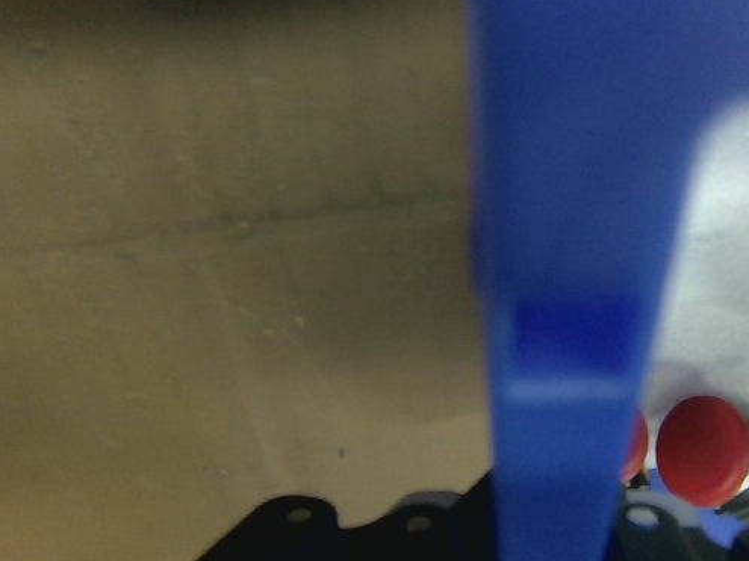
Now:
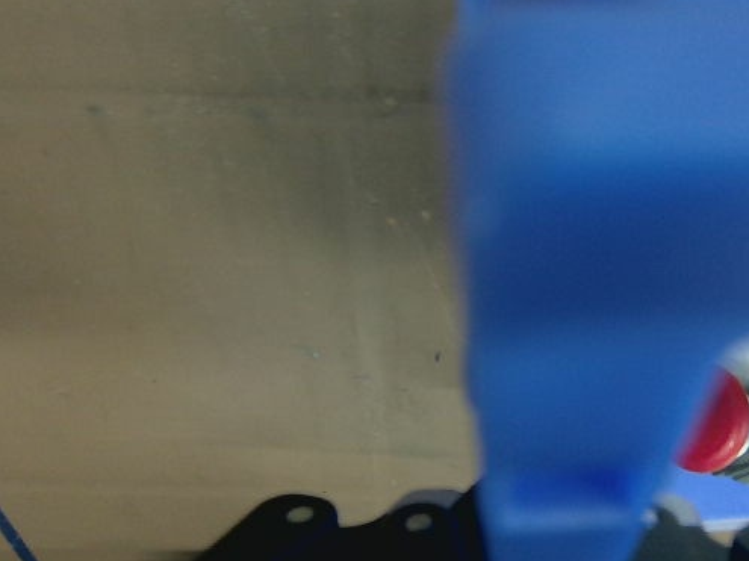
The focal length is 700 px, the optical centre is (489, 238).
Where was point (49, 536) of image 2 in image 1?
out of view
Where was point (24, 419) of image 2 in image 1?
out of view
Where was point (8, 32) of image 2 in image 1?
out of view
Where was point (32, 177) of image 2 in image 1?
out of view
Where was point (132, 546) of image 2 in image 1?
out of view
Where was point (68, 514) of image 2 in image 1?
out of view
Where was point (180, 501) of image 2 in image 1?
out of view
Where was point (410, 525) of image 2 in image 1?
on the gripper
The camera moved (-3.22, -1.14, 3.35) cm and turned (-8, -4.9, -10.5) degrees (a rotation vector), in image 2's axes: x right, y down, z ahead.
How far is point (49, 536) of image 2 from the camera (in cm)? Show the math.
In image 1: out of view, so can't triangulate
Depth ≈ 41.9 cm
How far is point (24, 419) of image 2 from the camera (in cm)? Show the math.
In image 1: out of view, so can't triangulate
Depth ≈ 35.5 cm
